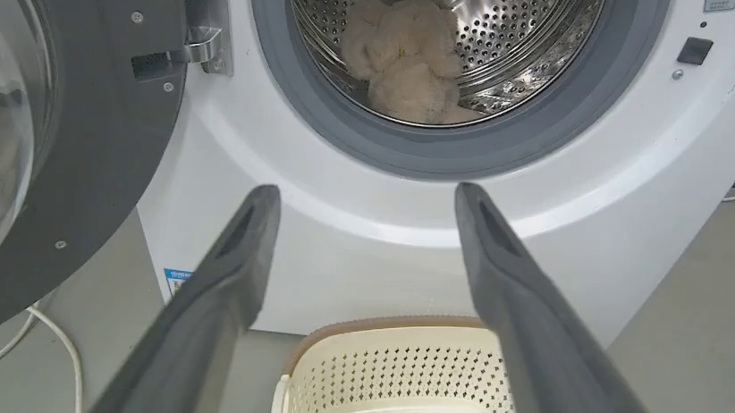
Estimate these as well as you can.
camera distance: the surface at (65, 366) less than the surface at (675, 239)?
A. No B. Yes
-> A
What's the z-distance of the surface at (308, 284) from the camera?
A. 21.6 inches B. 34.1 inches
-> A
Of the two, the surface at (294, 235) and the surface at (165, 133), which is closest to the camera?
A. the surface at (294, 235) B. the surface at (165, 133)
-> B
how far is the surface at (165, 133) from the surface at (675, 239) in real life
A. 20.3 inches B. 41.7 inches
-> A
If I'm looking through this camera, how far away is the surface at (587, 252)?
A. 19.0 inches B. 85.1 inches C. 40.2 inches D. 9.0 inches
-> A
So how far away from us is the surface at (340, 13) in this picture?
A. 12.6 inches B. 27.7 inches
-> B
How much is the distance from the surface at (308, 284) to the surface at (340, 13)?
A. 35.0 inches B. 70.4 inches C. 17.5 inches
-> C
